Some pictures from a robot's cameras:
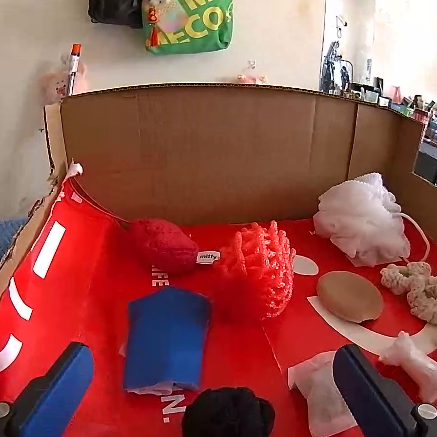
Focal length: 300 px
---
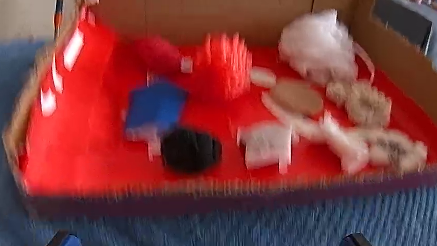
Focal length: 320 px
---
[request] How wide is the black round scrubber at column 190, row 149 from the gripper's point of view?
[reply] Roughly 4.0 cm.
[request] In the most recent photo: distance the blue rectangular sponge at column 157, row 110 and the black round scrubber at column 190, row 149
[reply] My estimate is 5.8 cm.
